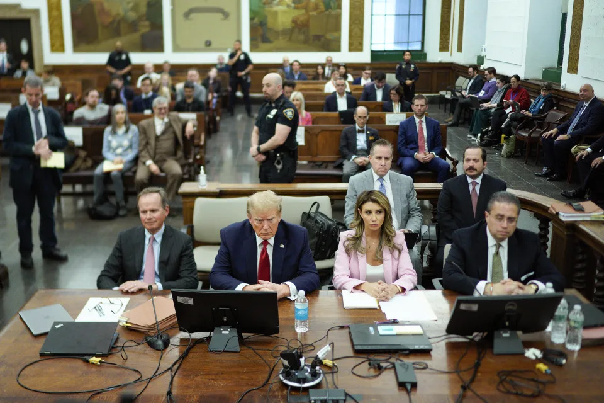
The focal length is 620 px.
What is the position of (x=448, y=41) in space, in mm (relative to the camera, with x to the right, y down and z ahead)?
(4301, -4688, 18234)

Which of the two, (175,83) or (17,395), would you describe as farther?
(175,83)

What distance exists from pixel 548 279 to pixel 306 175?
4.56 meters

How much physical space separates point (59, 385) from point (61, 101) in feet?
39.8

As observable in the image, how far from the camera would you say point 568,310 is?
10.2 ft

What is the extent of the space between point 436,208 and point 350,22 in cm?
1344

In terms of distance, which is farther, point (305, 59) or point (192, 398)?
point (305, 59)

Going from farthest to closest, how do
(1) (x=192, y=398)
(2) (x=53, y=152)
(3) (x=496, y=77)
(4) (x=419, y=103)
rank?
(3) (x=496, y=77) → (4) (x=419, y=103) → (2) (x=53, y=152) → (1) (x=192, y=398)

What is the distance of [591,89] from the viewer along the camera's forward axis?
8.98 meters

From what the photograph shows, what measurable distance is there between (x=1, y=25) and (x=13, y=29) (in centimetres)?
34

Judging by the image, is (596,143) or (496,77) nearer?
(596,143)

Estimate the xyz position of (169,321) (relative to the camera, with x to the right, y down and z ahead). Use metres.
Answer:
(-0.67, 0.60, 3.14)

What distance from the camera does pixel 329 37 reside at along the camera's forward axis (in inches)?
708

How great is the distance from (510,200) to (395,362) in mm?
1288

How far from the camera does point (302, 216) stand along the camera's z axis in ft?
15.9

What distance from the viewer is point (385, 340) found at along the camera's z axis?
289cm

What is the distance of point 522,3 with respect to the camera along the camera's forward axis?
42.2 feet

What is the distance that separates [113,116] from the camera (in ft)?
26.4

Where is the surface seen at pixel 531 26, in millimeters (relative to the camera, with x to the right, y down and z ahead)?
(4603, -3504, 12500)

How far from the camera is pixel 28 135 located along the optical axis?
5.94 meters

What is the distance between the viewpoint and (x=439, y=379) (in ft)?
8.61

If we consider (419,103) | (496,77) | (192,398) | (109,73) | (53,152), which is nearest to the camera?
(192,398)

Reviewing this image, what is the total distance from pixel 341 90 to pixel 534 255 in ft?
24.4
